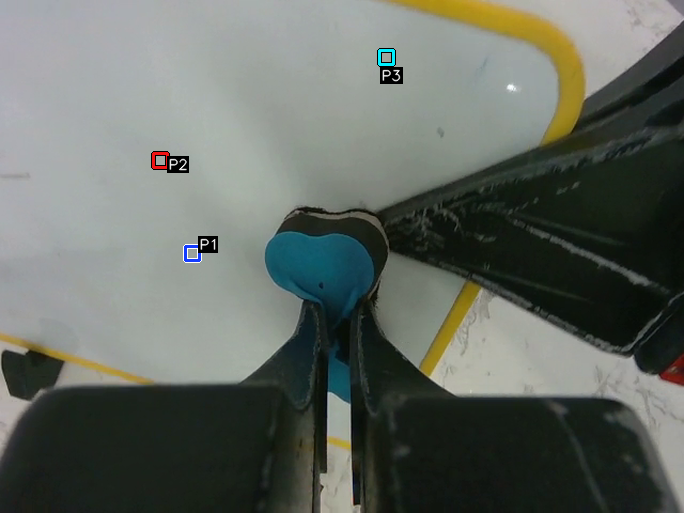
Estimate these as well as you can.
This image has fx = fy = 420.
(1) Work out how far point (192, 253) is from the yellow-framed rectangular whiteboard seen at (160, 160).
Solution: 3.9 centimetres
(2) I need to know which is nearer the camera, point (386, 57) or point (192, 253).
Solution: point (386, 57)
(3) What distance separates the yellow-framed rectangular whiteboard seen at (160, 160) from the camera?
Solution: 14.8 centimetres
